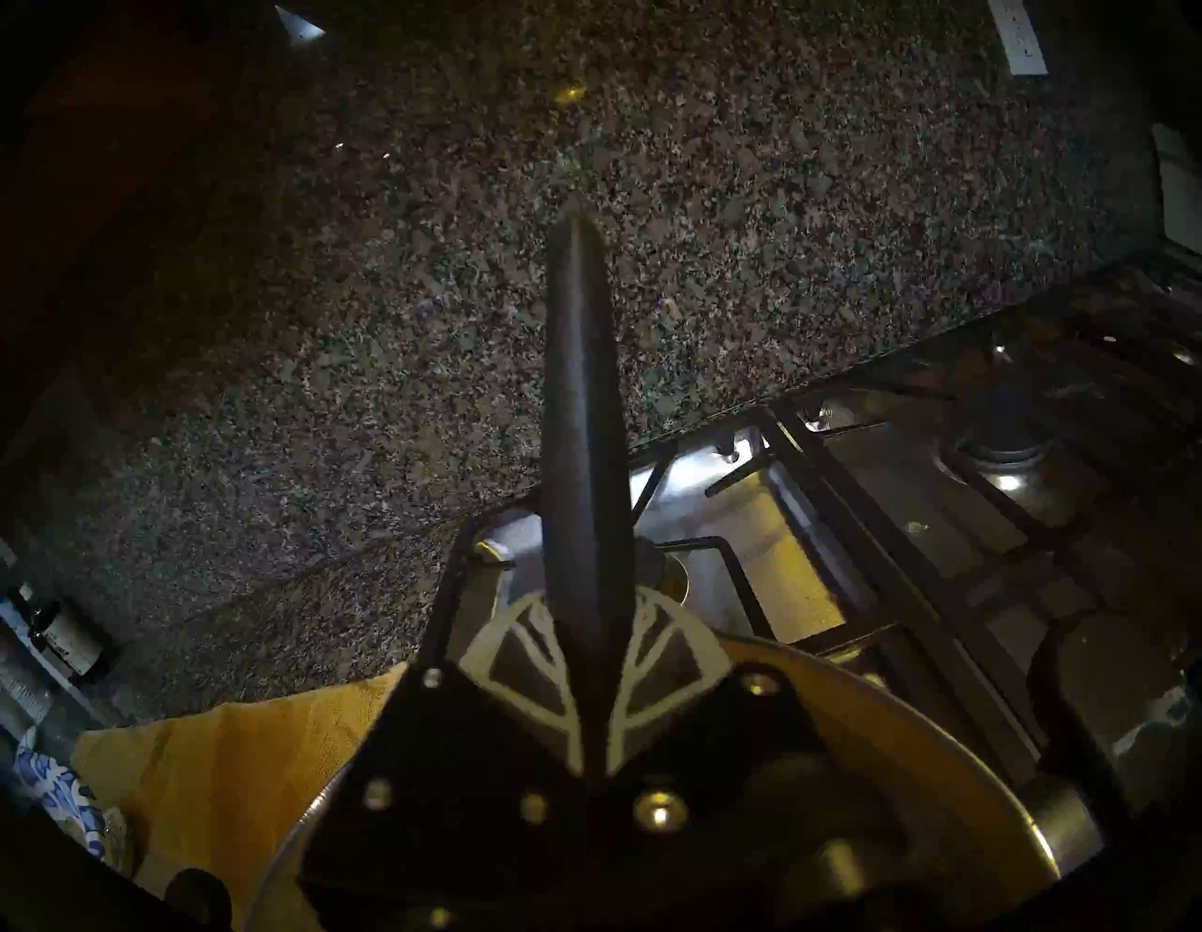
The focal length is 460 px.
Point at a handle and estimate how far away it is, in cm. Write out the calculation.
Pixel: (586, 483)
Endpoints: (541, 498), (629, 494)
Size in the image = sqrt((629 - 541)^2 + (498 - 494)^2) = 88 px
True size: about 2.0 cm
Depth = focal length * true size / size in the image = 460 * 2.0 / 88 = 10.5 cm
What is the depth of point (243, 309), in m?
0.389
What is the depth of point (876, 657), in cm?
21.2
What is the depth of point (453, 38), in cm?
30.0
